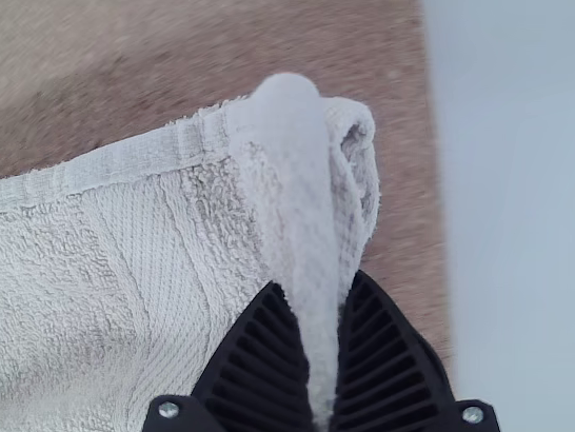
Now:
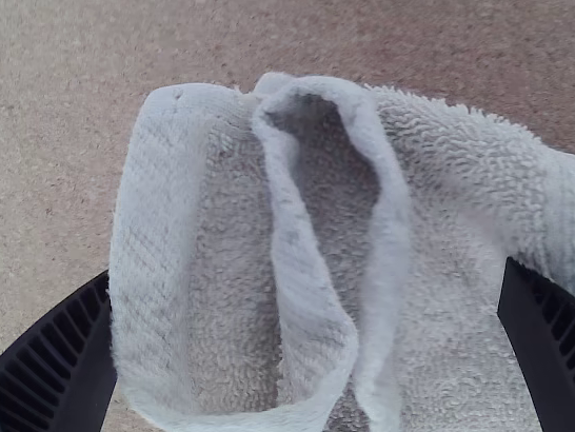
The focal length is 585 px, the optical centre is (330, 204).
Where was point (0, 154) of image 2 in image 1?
out of view
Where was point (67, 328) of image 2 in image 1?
on the gripper
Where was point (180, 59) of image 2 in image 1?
out of view
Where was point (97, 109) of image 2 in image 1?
out of view
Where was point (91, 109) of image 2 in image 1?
out of view
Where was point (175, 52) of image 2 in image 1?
out of view
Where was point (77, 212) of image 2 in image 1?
out of view
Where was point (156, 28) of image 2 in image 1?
out of view
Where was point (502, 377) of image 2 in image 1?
out of view
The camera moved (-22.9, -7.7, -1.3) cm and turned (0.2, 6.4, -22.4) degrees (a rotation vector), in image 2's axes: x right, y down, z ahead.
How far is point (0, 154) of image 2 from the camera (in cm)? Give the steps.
In image 1: out of view, so can't triangulate
Estimated depth ≈ 16.5 cm
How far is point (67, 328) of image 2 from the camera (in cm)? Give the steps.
In image 1: it moves with the camera, so can't triangulate
Estimated depth ≈ 10.6 cm
